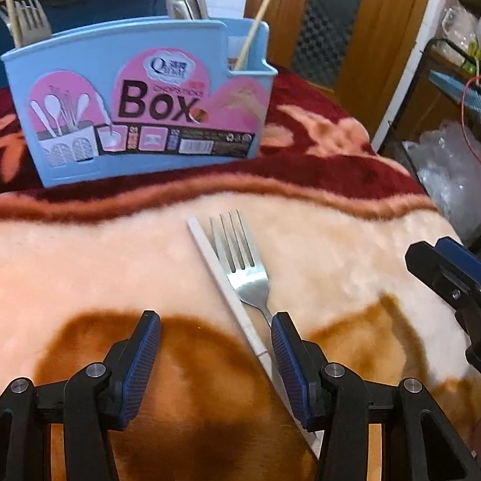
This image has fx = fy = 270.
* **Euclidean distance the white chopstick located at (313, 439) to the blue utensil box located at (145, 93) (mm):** 212
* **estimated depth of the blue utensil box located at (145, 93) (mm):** 146
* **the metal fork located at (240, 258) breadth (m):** 0.02
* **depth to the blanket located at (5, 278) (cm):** 13
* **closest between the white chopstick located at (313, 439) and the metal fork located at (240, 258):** white chopstick
